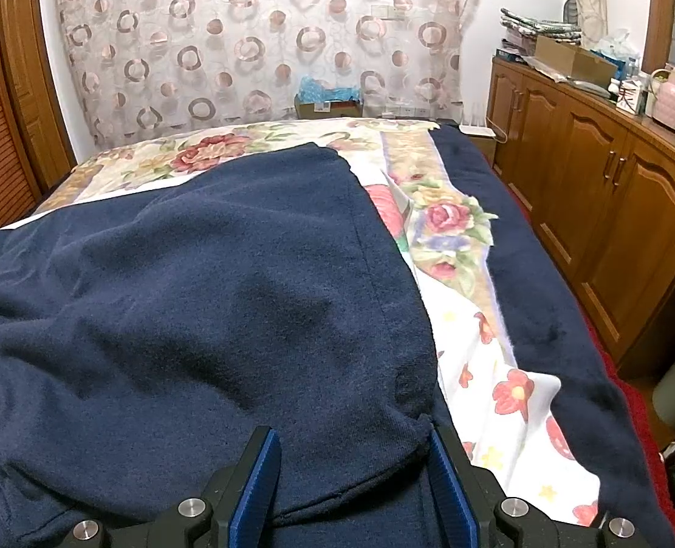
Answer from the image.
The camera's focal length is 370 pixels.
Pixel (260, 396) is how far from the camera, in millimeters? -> approx. 133 millimeters
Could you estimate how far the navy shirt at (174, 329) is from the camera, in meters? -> approx. 0.148 meters
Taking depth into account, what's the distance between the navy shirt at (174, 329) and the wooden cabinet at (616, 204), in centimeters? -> approx. 121.8 centimeters
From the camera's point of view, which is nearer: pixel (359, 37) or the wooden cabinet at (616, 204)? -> the wooden cabinet at (616, 204)
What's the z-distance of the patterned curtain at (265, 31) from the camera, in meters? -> approx. 1.584 meters
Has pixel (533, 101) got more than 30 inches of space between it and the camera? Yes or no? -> yes
